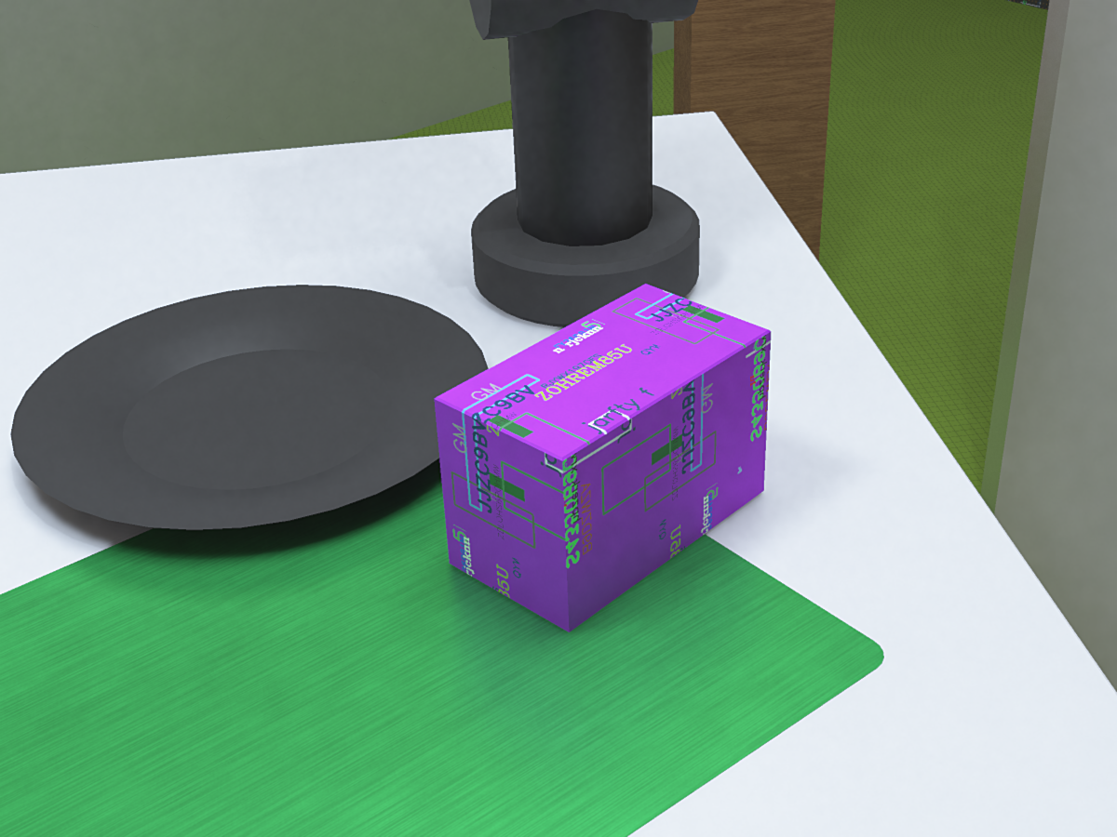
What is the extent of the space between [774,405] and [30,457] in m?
0.326

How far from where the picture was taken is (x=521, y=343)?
0.735 metres

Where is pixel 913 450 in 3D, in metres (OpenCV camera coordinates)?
(0.153, 0.014, 0.643)

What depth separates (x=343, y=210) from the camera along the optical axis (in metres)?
0.881

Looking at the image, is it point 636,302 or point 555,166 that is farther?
point 555,166

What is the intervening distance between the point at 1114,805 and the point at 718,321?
0.228 metres

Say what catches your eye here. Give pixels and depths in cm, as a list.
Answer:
- plate (243,406): 68.4 cm

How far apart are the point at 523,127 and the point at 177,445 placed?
0.228 metres

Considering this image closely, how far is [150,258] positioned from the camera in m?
0.834

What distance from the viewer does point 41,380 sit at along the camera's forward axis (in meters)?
0.686

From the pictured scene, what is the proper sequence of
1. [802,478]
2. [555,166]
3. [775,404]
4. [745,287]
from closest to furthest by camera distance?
[802,478] → [775,404] → [555,166] → [745,287]

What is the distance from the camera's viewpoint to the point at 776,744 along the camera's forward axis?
49.6 centimetres

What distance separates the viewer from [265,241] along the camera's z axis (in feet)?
2.781

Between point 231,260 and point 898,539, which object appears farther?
point 231,260

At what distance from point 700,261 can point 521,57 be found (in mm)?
160

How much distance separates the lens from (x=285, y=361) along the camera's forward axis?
2.359 ft

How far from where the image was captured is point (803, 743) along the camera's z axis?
1.626ft

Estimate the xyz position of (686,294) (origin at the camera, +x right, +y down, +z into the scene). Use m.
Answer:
(0.066, -0.064, 0.765)
